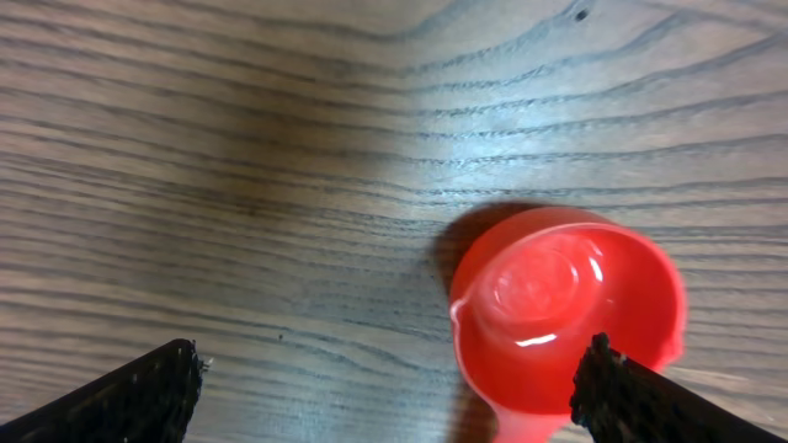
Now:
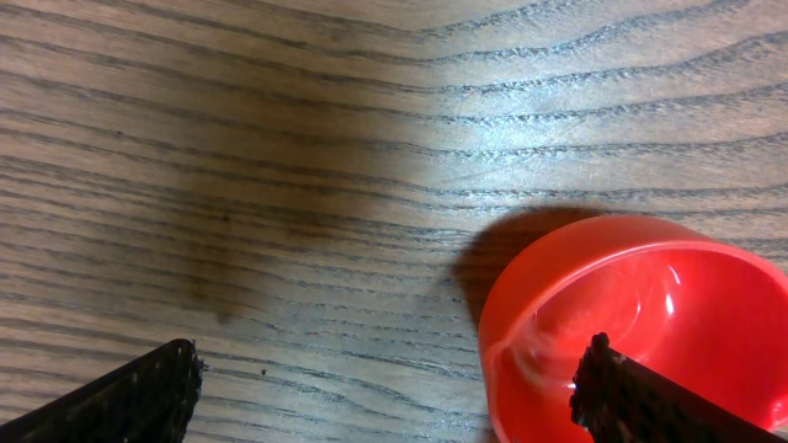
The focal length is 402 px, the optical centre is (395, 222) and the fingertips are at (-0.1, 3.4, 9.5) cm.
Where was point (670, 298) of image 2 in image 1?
[597, 272]
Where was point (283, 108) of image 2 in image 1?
[297, 128]
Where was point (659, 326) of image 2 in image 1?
[590, 295]
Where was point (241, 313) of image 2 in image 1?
[263, 289]
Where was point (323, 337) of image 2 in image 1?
[328, 308]
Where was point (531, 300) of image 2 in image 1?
[486, 272]
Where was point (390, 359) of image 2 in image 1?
[382, 325]
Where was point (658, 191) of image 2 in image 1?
[588, 190]
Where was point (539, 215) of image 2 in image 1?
[497, 210]
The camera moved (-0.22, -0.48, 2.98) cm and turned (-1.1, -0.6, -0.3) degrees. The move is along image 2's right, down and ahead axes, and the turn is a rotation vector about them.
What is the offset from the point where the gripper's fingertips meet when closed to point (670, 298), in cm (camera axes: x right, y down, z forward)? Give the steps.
In image 1: (597, 272)
Lens distortion: small
Corrected for the turn = (597, 272) rotated by (1.1, 0.6, 0.3) degrees = (602, 265)
Shift in x = 602 − 670 = -68 px
Pixels from centre = 602 − 395 = 207 px
Depth = (focal length × move right − pixels from centre × move ahead) ÷ shift = (402 × (-0.22) − 207 × 2.98) ÷ (-68) = (-88.44 − 616.86) ÷ (-68) = -705.3 ÷ (-68) = 10.4 cm
Right of the camera = (x − centre x) × depth ÷ focal length = (670 − 395) × 10.4 ÷ 402 = 7.1 cm
Down from the camera = (y − centre y) × depth ÷ focal length = (298 − 222) × 10.4 ÷ 402 = 2.0 cm
Offset = (right, down, depth) − fingertips = (7.1, 2.0, 10.4) − (-0.1, 3.4, 9.5) = (7.2, -1.4, 0.9) cm
Between the fingers? no
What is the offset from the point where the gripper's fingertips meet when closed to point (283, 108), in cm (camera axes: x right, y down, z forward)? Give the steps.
In image 1: (297, 128)
Lens distortion: small
Corrected for the turn = (297, 128) rotated by (1.1, 0.6, 0.3) degrees = (302, 120)
Shift in x = 302 − 283 = 19 px
Pixels from centre = 302 − 395 = -93 px
Depth = (focal length × move right − pixels from centre × move ahead) ÷ shift = (402 × (-0.22) − (-93) × 2.98) ÷ 19 = (-88.44 − (-277.14)) ÷ 19 = 188.7 ÷ 19 = 9.9 cm
Right of the camera = (x − centre x) × depth ÷ focal length = (283 − 395) × 9.9 ÷ 402 = -2.8 cm
Down from the camera = (y − centre y) × depth ÷ focal length = (108 − 222) × 9.9 ÷ 402 = -2.8 cm
Offset = (right, down, depth) − fingertips = (-2.8, -2.8, 9.9) − (-0.1, 3.4, 9.5) = (-2.7, -6.2, 0.4) cm
Between the fingers? no
